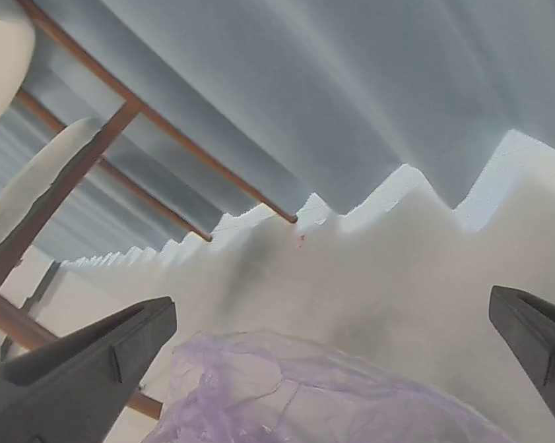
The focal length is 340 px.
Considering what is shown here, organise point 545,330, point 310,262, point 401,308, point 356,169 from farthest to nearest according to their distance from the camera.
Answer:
point 310,262 → point 356,169 → point 401,308 → point 545,330

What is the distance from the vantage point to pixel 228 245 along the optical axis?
0.891 m

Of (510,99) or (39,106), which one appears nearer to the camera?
(510,99)

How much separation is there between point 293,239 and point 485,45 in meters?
0.500

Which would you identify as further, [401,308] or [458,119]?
[401,308]

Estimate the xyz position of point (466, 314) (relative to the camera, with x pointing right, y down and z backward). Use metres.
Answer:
(0.204, 0.113, -0.348)

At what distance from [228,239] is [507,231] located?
26.87 inches

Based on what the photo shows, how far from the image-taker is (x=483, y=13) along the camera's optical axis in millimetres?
232

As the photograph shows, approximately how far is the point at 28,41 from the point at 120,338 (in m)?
0.682

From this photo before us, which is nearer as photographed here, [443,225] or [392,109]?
[392,109]

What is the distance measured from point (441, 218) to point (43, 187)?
53.3 cm

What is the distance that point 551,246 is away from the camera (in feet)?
0.984

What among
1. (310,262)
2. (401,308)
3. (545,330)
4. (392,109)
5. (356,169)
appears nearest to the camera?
(545,330)

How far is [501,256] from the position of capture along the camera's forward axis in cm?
34.6

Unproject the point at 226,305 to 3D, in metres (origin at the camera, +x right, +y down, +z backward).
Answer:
(-0.110, 0.178, -0.741)

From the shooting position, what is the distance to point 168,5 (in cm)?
35.4

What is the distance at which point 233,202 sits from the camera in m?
0.834

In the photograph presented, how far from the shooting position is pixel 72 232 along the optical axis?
1.612m

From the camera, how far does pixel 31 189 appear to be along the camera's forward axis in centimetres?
39.6

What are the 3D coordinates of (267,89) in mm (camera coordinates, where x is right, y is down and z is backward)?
(-16, -172, -432)

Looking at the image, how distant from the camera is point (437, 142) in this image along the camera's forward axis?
1.143 ft

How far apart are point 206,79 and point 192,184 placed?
1.391 ft

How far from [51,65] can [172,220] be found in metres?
0.469
